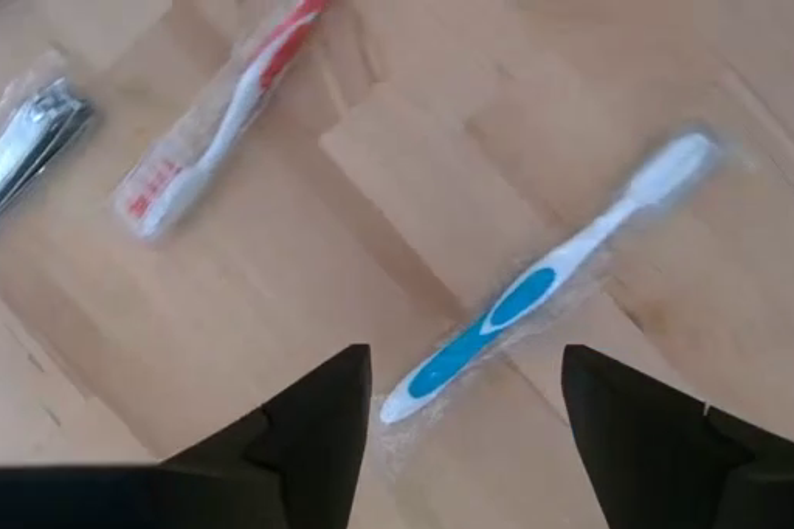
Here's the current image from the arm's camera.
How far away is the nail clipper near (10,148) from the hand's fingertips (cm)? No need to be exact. Roughly 20 cm.
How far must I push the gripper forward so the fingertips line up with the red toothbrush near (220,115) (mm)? Roughly 113 mm.
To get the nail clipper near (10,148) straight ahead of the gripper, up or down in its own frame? Up.
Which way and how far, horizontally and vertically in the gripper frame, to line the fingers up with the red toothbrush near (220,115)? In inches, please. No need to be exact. Left 4 in, up 2 in.
